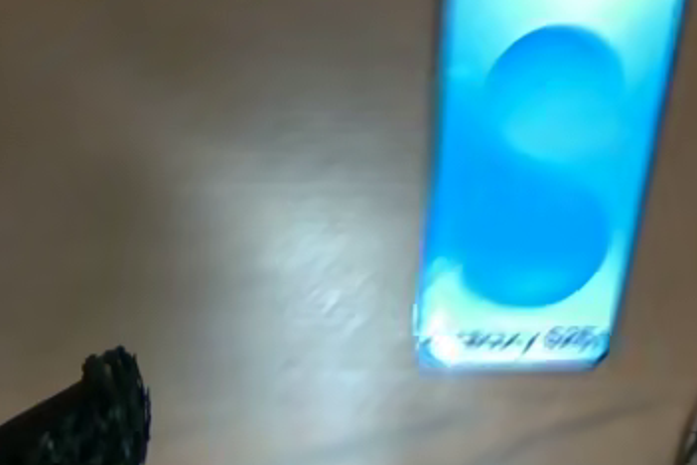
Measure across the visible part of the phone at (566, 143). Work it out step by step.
True size ~ 7.3 cm
Edge pixels: (438, 133), (651, 151)
Size in the image = sqrt((651 - 438)**2 + (151 - 133)**2) = 214 px
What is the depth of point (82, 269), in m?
0.22
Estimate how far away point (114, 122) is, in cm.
20.1
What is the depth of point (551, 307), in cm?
23.9
